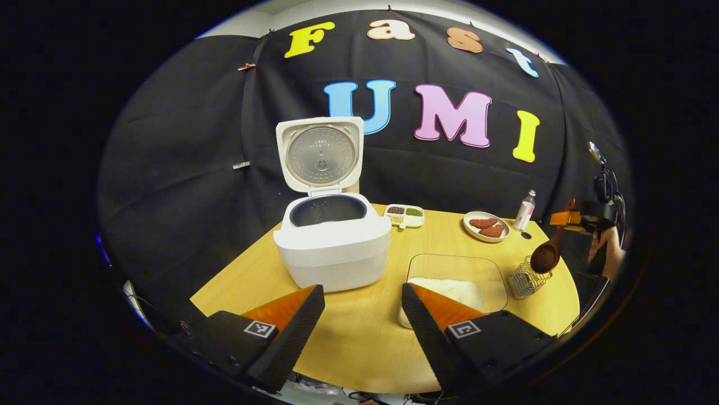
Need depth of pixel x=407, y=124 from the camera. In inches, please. I'd say 26.4 inches.
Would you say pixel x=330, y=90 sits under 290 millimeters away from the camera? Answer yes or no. no
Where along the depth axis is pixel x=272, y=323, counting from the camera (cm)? Approximately 7.5 centimeters.
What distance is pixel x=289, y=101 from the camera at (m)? Somewhere near 0.713 meters.
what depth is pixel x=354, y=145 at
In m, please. It's about 0.483 meters away.
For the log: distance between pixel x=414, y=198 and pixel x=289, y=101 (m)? Around 0.837 meters, point to point.
